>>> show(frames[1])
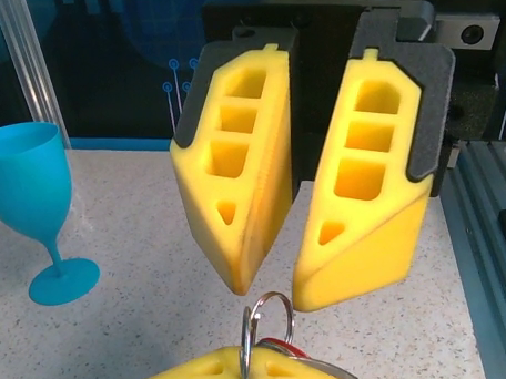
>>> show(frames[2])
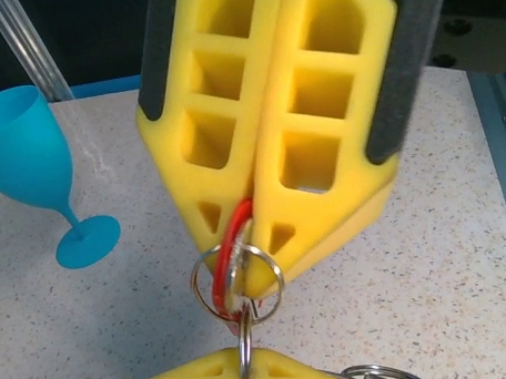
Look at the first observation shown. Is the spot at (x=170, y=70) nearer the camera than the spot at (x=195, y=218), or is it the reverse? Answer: spot at (x=195, y=218)
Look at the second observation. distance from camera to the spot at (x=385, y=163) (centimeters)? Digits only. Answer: 7.3
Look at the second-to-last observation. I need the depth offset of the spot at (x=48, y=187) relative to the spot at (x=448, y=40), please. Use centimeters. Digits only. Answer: 24.0
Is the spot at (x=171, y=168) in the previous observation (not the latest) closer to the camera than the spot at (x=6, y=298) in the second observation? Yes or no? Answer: no
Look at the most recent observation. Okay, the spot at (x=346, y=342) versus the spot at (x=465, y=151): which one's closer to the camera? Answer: spot at (x=346, y=342)
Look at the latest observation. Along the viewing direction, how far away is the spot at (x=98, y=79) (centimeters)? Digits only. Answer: 80.6
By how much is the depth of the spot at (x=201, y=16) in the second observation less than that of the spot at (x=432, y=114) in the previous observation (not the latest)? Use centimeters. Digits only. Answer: 2.1
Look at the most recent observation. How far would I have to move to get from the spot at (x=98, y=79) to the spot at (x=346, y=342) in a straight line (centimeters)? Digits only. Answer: 68.9
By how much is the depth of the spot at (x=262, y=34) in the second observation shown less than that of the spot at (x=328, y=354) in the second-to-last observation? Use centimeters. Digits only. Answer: 27.7
